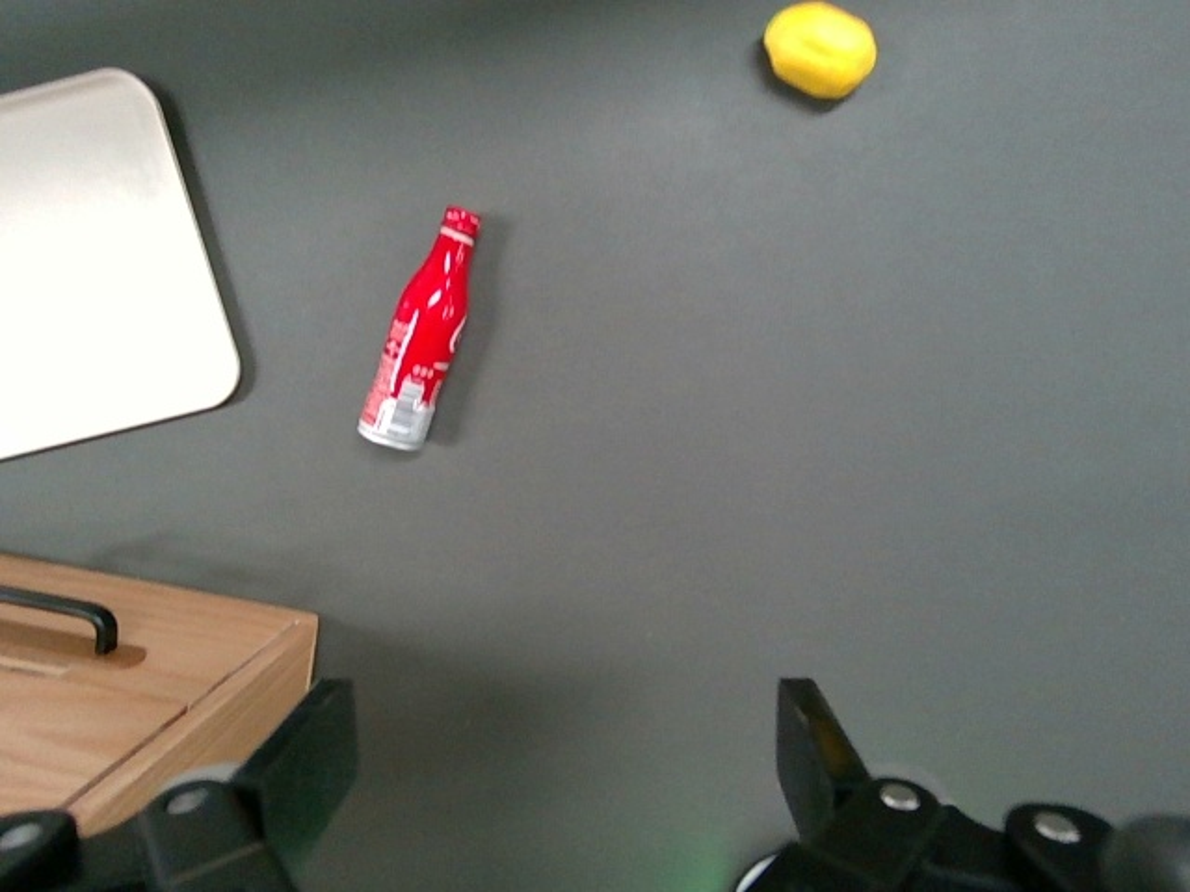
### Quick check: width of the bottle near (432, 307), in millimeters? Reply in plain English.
To grasp the bottle near (432, 307), the gripper must open about 52 millimeters.

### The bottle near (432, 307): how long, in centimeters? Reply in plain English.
The estimated length of the bottle near (432, 307) is 19.1 centimeters.

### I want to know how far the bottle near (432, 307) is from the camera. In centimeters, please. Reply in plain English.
The bottle near (432, 307) is at a depth of 54.3 centimeters.

